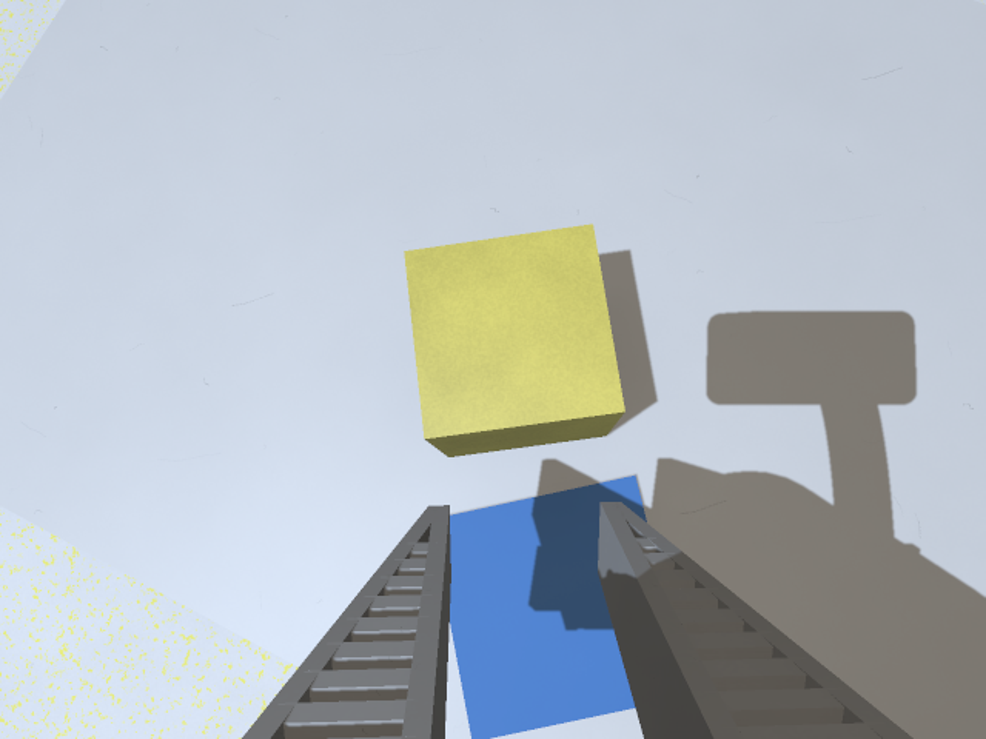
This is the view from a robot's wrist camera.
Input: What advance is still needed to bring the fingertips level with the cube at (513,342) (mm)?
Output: Roughly 41 mm
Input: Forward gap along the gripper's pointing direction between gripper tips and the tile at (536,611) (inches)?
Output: Roughly 2.0 in
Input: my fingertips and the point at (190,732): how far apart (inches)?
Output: Roughly 5.4 in
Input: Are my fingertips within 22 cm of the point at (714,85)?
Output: Yes
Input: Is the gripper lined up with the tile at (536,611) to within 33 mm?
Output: No
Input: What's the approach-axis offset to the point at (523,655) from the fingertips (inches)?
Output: Roughly 1.8 in
